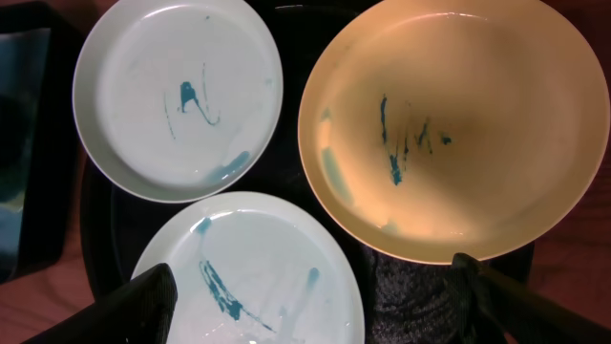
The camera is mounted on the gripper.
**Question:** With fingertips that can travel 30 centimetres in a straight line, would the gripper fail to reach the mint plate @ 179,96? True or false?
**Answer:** false

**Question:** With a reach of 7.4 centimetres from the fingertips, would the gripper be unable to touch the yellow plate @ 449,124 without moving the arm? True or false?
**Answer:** true

